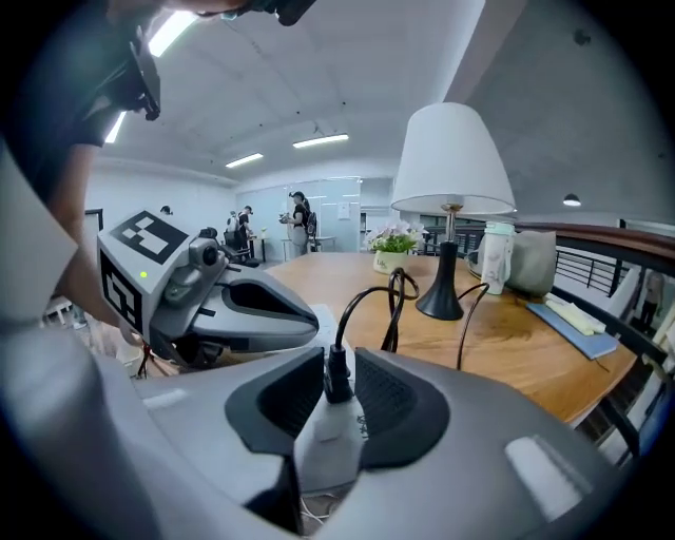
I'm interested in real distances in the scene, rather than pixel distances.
> need distance the point at (324,206) to the point at (290,339)
My estimate is 4429 mm.
> Give me the depth of the point at (324,206).
Its depth is about 4162 mm.
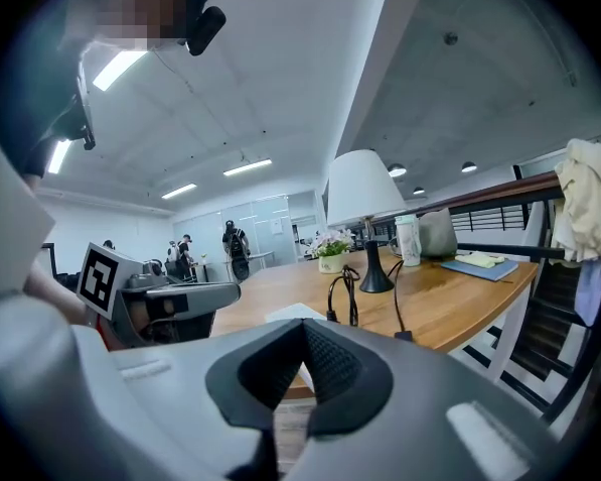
> need distance the point at (200,167) to the point at (206,167)
My estimate is 185 mm.
> Give me the depth of the point at (214,240).
Its depth is about 4408 mm.
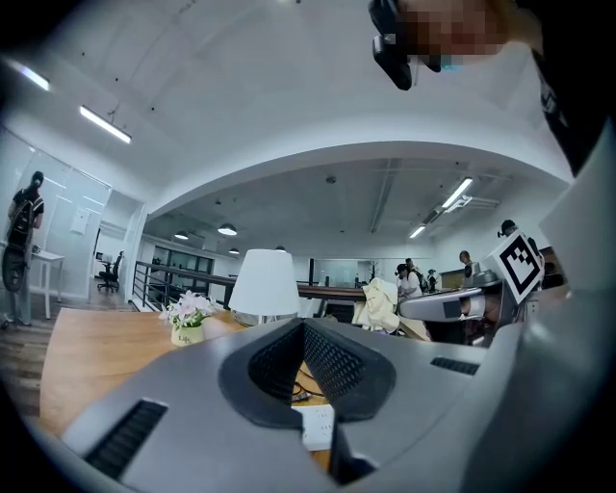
> need distance the point at (290,244) to the point at (256,151)
My estimate is 3932 mm.
> Give me the depth of the point at (375,339).
Its depth is about 66 mm.
